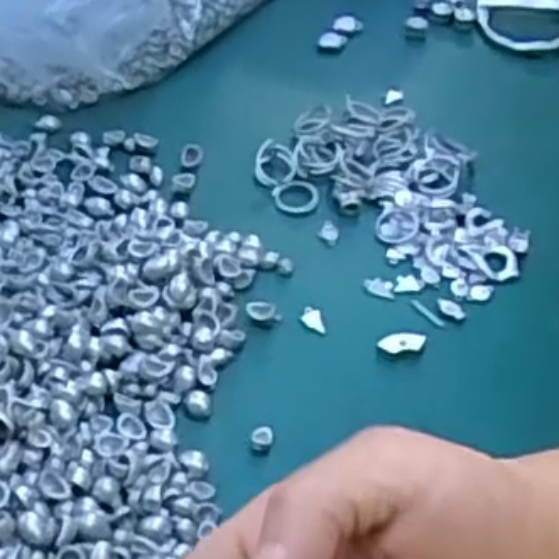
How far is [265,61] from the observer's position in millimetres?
549

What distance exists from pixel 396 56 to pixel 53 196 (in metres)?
0.216

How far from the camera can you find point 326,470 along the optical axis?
0.256 meters

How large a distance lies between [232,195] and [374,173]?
0.070 m

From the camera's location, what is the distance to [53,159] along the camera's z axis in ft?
1.560

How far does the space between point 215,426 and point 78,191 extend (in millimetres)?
144

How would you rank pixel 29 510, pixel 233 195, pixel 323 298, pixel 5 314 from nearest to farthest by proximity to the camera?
pixel 29 510
pixel 5 314
pixel 323 298
pixel 233 195

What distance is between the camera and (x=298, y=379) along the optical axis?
15.74 inches

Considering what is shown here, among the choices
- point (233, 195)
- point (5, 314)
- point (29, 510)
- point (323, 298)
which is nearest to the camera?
point (29, 510)

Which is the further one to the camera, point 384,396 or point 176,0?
point 176,0

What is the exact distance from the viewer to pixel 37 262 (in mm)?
423

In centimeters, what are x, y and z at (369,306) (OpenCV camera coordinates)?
(3.8, 1.1, 43.1)

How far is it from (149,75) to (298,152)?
10.4 centimetres

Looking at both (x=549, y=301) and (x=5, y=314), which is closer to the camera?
(x=5, y=314)

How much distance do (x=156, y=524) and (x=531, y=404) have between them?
0.515 feet

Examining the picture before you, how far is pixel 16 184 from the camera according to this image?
0.459m

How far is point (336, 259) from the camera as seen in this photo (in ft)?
1.475

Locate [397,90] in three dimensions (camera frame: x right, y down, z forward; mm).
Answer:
(63, -101, 525)

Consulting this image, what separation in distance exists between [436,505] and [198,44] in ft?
1.135

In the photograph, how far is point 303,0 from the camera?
58.0cm

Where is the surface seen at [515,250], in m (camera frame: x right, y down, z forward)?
(0.106, -0.013, 0.453)

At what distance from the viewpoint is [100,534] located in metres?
0.343

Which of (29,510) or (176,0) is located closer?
(29,510)
